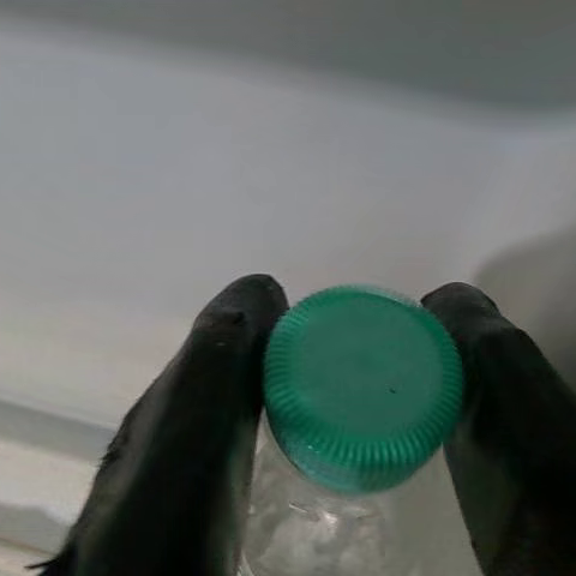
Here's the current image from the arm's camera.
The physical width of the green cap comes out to 0.030 metres.
